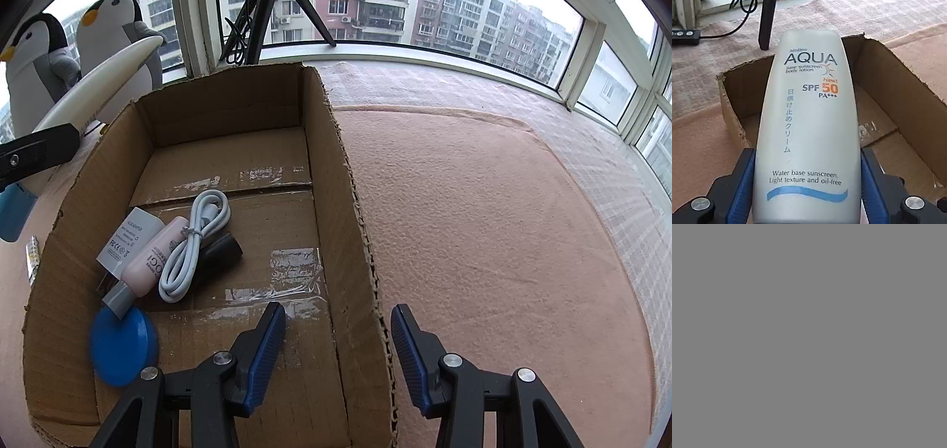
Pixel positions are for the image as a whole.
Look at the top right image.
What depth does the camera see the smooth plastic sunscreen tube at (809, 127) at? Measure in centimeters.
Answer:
Depth: 10.1 centimeters.
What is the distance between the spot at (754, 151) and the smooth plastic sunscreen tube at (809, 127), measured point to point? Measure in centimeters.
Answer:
It's about 2.8 centimeters.
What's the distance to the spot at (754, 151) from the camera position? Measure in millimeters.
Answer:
It's 111 millimeters away.
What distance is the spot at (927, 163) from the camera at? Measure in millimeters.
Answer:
It's 242 millimeters away.
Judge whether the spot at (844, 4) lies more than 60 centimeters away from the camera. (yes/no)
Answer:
No
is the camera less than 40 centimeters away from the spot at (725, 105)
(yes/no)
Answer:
Yes
